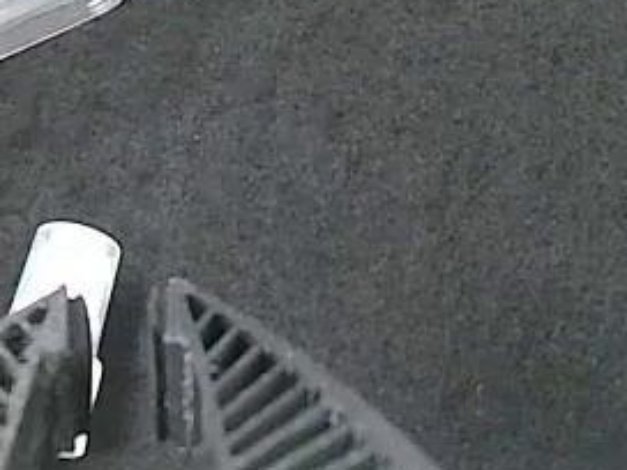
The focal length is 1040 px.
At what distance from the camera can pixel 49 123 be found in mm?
227

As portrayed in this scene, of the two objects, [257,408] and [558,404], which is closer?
[257,408]

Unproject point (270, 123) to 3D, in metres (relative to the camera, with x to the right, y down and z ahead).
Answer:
(-0.009, -0.025, 0.230)

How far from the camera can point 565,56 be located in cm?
24.1

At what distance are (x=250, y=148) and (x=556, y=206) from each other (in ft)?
0.216

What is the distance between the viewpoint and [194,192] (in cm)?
22.2

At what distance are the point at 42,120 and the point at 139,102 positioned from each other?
22mm

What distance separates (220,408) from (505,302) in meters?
0.111

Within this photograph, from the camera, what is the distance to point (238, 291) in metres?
0.213

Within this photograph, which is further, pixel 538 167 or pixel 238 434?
pixel 538 167

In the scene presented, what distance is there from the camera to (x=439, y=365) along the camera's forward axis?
20.9 centimetres

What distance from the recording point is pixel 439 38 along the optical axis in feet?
0.791

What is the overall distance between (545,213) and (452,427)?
5.1 centimetres

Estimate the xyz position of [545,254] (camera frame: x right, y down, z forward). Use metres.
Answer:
(0.047, 0.004, 0.220)

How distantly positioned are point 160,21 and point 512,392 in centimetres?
11.4

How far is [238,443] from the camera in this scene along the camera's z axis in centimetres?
11.0

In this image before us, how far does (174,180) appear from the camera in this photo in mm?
223

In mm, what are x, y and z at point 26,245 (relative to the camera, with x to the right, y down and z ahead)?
(-61, 2, 215)

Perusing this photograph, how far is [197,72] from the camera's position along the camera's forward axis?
235 mm
